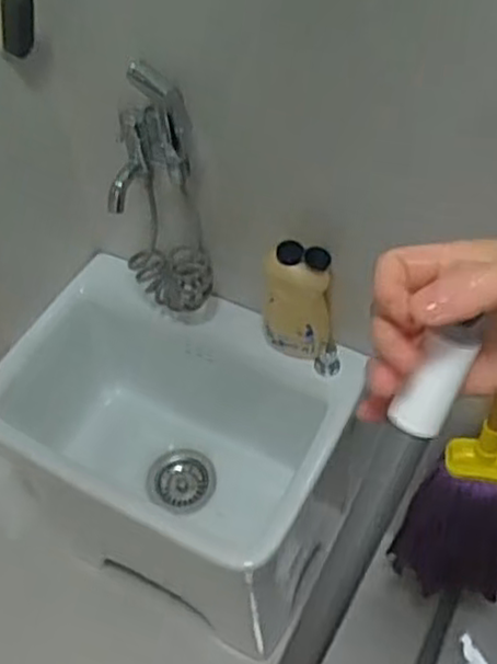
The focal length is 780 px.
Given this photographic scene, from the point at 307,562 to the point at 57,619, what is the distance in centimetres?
40.7

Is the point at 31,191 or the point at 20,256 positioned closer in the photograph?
the point at 31,191

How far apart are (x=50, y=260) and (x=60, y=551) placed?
489 millimetres

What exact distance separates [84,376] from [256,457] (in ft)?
0.902

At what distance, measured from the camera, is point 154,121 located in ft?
2.728

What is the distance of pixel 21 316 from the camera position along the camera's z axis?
45.65 inches

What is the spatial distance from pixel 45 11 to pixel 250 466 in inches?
26.70

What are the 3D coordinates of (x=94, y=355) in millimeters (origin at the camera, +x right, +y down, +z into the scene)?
(-221, 33, 1109)

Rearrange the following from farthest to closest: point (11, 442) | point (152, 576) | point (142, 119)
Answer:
point (152, 576)
point (11, 442)
point (142, 119)

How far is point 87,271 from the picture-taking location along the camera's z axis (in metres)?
1.061

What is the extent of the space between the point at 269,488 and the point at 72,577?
376mm

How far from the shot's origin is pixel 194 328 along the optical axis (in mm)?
1025

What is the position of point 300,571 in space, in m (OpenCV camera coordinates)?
(0.080, 0.376, 1.283)

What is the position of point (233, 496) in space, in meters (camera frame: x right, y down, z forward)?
(-0.023, 0.233, 1.138)

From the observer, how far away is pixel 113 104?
89.2 centimetres

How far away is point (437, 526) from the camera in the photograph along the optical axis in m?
1.001

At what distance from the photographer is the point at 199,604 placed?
47.80 inches

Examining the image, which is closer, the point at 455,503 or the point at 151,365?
the point at 455,503

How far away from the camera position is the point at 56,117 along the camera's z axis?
895 millimetres

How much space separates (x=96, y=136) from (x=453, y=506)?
0.620 meters

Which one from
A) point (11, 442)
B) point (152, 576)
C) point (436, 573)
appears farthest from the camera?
point (152, 576)

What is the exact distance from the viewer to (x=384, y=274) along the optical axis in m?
0.359

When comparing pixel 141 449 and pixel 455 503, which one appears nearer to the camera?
pixel 455 503
